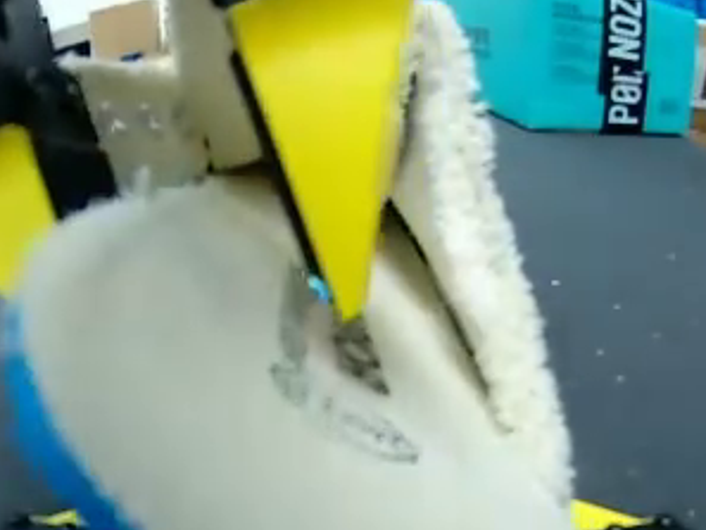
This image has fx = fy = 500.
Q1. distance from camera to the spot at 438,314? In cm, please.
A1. 8.4 cm.

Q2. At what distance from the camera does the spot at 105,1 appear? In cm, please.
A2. 265.0 cm.

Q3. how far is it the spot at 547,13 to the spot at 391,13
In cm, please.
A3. 42.1 cm.

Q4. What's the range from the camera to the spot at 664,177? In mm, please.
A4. 326 mm.

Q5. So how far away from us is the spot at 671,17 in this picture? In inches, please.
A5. 15.4 in.

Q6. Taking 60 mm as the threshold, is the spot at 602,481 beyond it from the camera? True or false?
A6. True.

